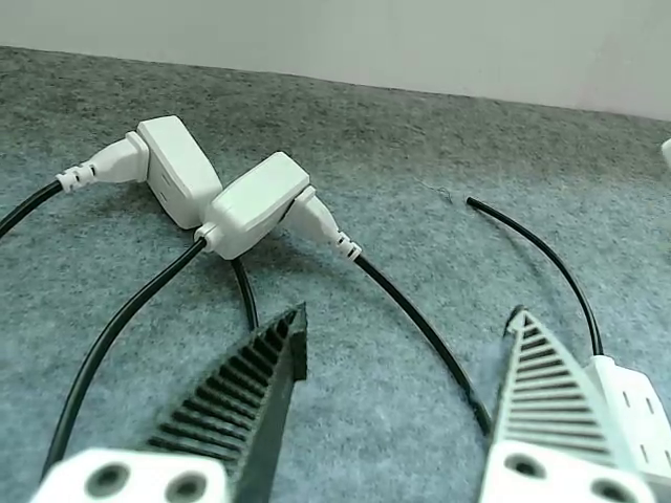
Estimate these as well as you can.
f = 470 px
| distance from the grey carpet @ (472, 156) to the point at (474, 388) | 19.1 cm. |
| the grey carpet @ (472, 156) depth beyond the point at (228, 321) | 14.5 cm. |
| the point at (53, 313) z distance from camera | 17.9 cm. |
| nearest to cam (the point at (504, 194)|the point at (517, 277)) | The point at (517, 277). |
